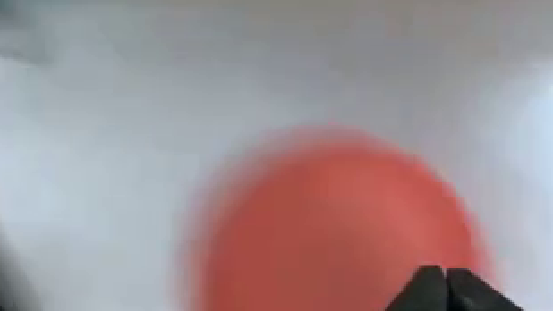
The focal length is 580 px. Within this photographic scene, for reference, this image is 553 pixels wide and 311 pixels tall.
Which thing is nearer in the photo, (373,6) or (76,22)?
(373,6)

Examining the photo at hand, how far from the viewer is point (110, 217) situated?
1.390 feet

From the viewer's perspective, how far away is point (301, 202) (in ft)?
1.22

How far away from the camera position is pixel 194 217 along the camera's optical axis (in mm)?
400

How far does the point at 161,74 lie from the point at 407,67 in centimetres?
16.7

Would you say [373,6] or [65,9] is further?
[65,9]

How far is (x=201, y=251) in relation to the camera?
396 mm

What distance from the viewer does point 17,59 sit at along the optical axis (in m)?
0.46

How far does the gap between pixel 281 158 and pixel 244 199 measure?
0.04m

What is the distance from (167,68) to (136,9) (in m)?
0.05

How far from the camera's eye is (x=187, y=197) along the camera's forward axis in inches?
15.83

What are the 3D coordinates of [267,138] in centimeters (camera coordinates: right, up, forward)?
(-0.4, 1.0, 38.2)

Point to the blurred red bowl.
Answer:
(296,279)

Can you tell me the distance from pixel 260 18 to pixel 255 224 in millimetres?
133

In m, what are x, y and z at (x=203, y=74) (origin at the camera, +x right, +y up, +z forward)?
(-0.046, 0.053, 0.403)

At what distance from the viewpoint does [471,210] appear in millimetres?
329

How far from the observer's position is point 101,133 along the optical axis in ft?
1.41

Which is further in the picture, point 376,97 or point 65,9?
point 65,9
